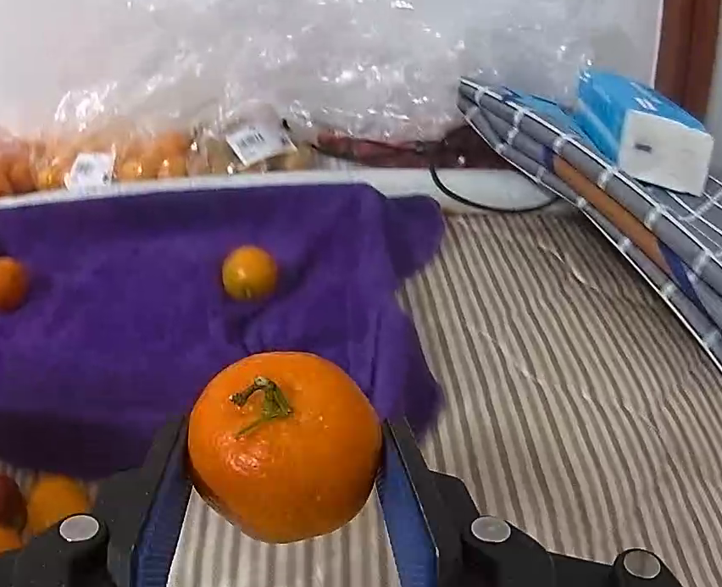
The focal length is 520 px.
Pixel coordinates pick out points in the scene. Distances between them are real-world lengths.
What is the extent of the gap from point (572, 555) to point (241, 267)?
0.237 m

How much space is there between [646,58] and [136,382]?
63.1 cm

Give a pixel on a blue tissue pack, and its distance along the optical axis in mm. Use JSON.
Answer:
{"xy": [648, 128], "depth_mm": 350}

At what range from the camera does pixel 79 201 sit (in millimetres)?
361

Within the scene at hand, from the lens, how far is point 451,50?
425mm

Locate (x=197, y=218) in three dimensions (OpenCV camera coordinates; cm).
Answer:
(-11.9, -5.6, 36.7)

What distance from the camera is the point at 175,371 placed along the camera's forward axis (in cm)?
27.3

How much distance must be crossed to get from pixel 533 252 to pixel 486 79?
17.7 cm

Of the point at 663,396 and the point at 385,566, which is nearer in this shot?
the point at 385,566

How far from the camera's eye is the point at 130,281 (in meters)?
0.333

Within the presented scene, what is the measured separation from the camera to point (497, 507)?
0.220 m

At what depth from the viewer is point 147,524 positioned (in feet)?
0.242

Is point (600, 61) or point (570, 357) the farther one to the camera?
point (600, 61)

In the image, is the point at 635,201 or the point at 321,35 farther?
the point at 321,35

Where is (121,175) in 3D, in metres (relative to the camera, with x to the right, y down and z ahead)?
(-0.205, -0.103, 0.411)

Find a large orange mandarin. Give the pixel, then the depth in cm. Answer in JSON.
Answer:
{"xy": [286, 454], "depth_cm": 9.5}

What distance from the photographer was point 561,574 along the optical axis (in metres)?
0.072

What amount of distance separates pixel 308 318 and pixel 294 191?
4.24 inches

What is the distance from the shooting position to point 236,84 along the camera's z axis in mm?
444
